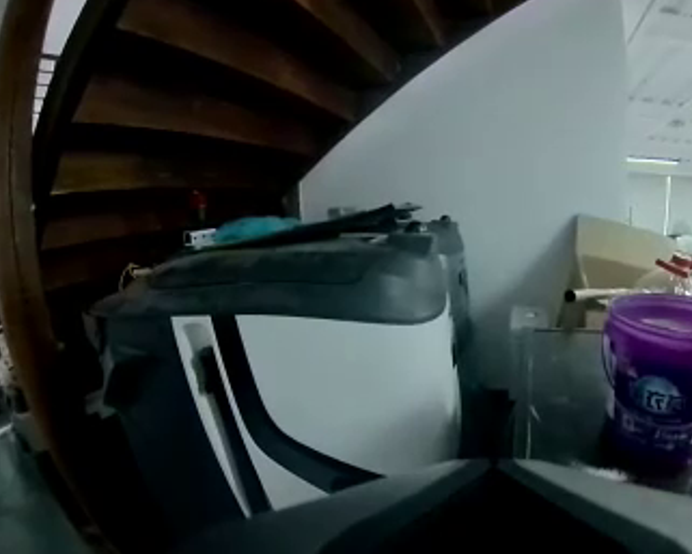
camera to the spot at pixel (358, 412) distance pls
The camera is 452 mm from the spot at pixel (358, 412).
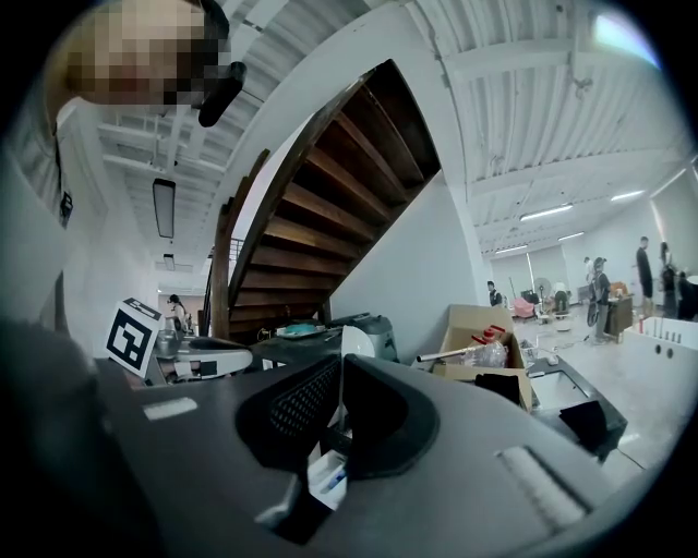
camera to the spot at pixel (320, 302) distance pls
The camera is 2223 mm from the spot at pixel (320, 302).
